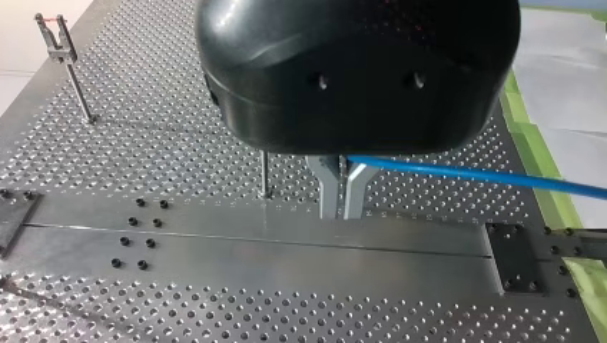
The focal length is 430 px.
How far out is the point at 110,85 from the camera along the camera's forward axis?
726 millimetres

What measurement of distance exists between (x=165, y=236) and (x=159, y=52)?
41.4 cm

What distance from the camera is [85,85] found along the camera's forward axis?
72.1 centimetres

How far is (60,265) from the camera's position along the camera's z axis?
19.68 inches

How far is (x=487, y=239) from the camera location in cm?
55.1

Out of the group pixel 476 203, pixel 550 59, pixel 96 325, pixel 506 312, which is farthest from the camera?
pixel 550 59

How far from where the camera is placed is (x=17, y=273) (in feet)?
1.61

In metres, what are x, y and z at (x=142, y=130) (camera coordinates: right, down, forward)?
(-0.247, -0.076, 0.656)

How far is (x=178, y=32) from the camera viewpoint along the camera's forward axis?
84.6cm

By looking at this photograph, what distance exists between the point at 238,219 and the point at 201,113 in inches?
8.69

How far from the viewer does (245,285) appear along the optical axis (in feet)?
1.62

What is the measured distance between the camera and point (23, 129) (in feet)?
2.12

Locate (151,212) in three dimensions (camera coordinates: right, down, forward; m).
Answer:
(-0.199, 0.040, 0.556)

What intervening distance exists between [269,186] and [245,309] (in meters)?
0.18

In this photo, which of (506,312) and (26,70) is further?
(26,70)

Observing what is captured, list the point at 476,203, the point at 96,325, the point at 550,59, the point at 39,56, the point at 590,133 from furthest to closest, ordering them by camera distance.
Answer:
1. the point at 39,56
2. the point at 550,59
3. the point at 590,133
4. the point at 476,203
5. the point at 96,325

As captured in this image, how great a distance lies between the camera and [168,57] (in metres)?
0.79

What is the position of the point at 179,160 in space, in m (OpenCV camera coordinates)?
(-0.181, -0.029, 0.619)

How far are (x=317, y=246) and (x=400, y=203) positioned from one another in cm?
13.5

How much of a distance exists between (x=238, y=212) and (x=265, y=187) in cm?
4.9

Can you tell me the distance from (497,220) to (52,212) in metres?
0.57

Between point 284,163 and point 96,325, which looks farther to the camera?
point 284,163

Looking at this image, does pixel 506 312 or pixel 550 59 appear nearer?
pixel 506 312
